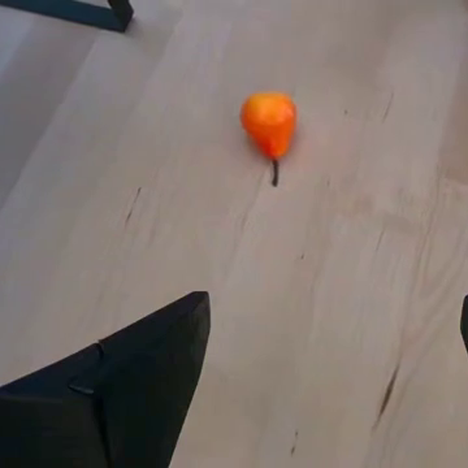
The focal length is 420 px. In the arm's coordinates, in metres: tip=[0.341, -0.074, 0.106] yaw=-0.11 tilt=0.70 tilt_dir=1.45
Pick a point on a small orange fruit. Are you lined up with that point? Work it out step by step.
Small orange fruit: pixel (268, 120)
Where the gripper would land if lowered straight down: (314, 352)
Error right in the picture ≈ -0.024 m
Error up in the picture ≈ 0.119 m
Picture right, in the arm's axes = (cos(yaw), sin(yaw)) = (cos(-0.11), sin(-0.11)) = (0.994, -0.110)
Picture up, in the arm's axes = (-sin(yaw), cos(yaw)) = (0.110, 0.994)
Move = error right · picture right + error up · picture up = -0.024 · (0.994, -0.110) + 0.119 · (0.110, 0.994) = (-0.011, 0.121) m
Target = tip + move = (0.341, -0.074) + (-0.011, 0.121) = (0.330, 0.047) m
Length of the move = √((-0.011)² + 0.121²) = 0.121 m
Lined up (within 0.02 m)? 0.121 ≥ 0.02, so no
